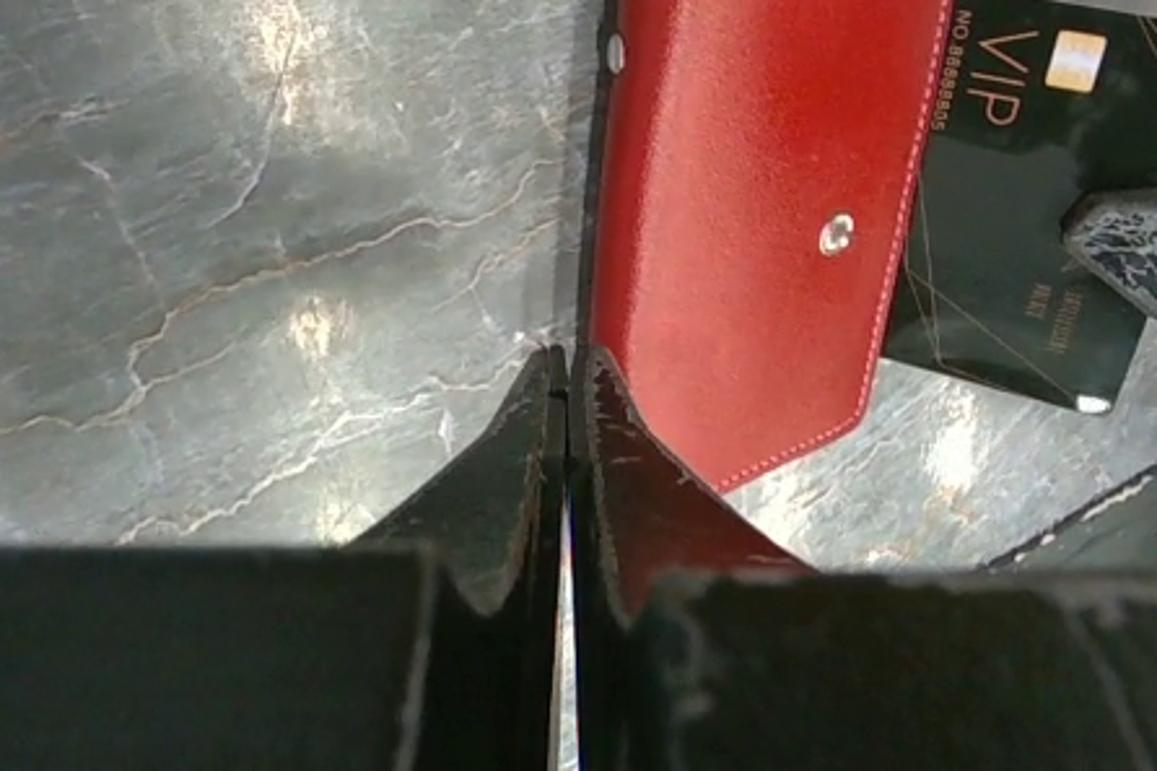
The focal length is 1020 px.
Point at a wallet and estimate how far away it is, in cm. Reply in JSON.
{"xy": [774, 208], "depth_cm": 18.4}
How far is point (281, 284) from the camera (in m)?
0.153
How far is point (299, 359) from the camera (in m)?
0.160
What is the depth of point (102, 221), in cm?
13.6
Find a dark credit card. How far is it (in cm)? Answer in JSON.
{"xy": [1054, 203], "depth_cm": 20.5}
